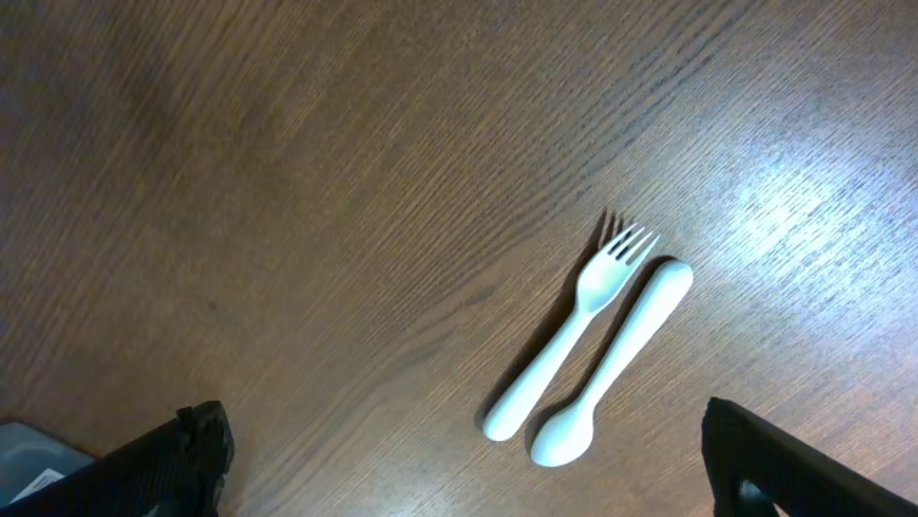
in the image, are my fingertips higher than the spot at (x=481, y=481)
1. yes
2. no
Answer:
1
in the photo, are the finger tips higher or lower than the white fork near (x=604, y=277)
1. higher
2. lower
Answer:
2
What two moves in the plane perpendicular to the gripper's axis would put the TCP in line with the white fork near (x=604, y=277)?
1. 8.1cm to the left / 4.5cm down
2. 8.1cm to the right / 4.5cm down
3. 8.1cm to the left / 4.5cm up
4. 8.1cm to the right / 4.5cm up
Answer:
2
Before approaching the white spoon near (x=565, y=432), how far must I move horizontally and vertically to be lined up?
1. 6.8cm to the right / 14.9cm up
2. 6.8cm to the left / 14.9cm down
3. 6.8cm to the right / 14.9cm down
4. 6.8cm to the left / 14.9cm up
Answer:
3
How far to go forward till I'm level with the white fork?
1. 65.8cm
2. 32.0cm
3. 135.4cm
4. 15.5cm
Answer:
4
